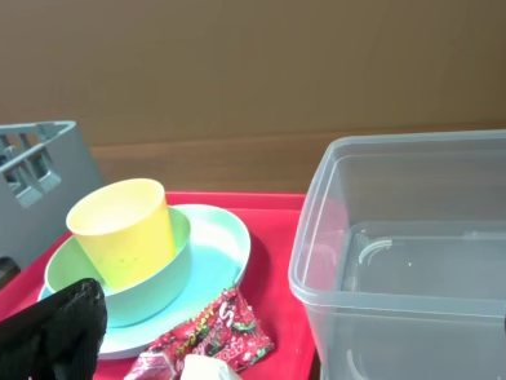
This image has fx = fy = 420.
**Question:** Which side of the red printed snack wrapper needs a block so the cup can't slide sideways into it, right or left, from the camera's view?
**Answer:** left

**Question:** Which answer, right or left, is the mistaken side of the gripper where the cup sits in the camera view?
**Answer:** right

**Question:** If the pale green bowl at (x=136, y=301) were slid straight up to the top edge of the photo, would it still be in the left half?
**Answer:** yes

